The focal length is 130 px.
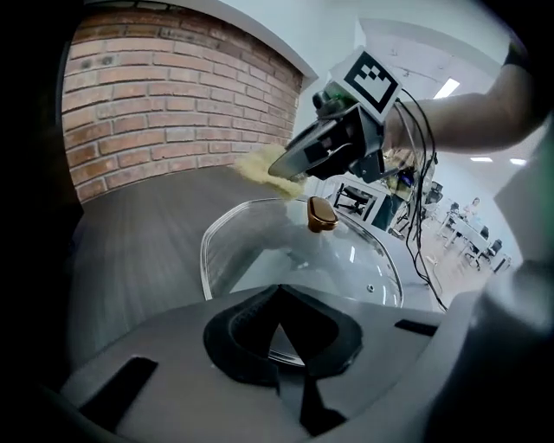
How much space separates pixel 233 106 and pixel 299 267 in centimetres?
71.7

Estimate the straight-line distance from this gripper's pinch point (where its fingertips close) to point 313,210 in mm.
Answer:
84

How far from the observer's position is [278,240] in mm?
197

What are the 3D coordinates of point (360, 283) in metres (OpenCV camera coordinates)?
(0.113, 0.087, 0.152)

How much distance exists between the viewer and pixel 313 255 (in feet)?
0.57

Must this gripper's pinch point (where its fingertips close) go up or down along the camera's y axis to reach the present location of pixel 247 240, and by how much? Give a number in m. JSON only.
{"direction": "up", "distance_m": 0.023}

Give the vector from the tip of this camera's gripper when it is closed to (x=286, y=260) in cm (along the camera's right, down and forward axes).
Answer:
(0.2, -0.1, 5.2)

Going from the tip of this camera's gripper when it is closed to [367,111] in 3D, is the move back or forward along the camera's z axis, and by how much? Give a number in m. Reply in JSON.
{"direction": "back", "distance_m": 0.020}

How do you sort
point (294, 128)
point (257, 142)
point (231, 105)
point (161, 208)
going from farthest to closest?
point (294, 128) > point (257, 142) > point (231, 105) > point (161, 208)

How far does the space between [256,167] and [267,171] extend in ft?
0.05

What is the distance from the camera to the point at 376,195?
878 millimetres

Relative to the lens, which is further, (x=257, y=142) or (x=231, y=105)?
(x=257, y=142)

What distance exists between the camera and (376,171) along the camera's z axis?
147 millimetres

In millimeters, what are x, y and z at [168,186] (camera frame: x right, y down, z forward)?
(-331, -101, 320)

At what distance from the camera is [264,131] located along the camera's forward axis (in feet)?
2.28

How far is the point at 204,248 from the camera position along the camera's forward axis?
16.0cm

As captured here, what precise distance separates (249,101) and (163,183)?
57.2cm

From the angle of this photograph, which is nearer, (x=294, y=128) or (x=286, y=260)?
(x=286, y=260)

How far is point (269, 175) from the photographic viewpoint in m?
0.16

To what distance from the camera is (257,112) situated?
0.59m

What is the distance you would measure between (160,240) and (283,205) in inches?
9.64

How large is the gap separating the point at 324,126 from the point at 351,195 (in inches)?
82.76

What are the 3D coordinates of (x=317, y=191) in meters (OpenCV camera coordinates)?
(0.367, -0.268, 1.189)

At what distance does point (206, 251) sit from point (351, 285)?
0.20 m

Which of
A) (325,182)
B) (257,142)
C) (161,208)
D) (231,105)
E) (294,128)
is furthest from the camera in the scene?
(325,182)

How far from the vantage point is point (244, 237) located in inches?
7.68
